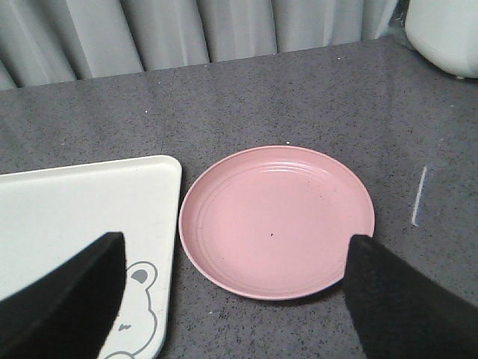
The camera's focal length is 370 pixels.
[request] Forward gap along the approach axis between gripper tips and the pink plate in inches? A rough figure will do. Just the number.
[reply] 10
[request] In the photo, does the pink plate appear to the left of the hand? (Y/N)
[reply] N.
